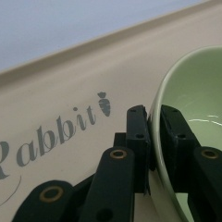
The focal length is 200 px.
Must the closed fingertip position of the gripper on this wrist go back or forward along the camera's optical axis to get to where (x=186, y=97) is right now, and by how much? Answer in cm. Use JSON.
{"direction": "forward", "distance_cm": 2.9}

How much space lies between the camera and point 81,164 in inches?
5.04

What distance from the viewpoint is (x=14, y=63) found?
151 mm

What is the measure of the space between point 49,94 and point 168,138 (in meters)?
0.095

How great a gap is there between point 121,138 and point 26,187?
6.6cm

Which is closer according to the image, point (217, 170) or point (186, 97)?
point (217, 170)

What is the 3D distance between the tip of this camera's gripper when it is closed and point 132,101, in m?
0.048

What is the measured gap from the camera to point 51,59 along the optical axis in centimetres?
14.7

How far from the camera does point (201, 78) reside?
131 mm

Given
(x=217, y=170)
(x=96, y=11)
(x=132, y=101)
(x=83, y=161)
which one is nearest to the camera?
(x=217, y=170)

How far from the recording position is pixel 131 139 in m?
0.076

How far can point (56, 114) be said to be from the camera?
0.455 feet

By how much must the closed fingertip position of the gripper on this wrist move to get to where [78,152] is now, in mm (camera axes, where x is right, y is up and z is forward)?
(-42, -19, 19)

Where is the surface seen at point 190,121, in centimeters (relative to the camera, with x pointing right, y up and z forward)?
(6.4, -0.9, 15.5)

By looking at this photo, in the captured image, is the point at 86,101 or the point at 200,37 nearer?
the point at 86,101

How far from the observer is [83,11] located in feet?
0.626

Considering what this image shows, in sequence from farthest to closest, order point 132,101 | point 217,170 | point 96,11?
point 96,11 → point 132,101 → point 217,170

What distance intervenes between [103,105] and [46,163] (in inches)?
2.15

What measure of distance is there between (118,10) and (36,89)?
0.396 feet

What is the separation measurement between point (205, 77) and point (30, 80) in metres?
0.120

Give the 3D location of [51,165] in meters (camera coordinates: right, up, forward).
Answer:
(-0.035, -0.033, 0.124)

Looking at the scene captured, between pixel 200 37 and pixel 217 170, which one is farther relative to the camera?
pixel 200 37

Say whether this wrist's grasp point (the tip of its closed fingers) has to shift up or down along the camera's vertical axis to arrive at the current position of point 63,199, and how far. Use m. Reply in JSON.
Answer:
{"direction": "down", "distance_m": 0.017}

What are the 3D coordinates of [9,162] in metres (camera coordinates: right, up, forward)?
(-0.057, -0.029, 0.120)

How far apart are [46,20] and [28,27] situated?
0.017 meters

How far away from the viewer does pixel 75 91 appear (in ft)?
0.489

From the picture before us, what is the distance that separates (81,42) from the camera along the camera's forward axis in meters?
0.156
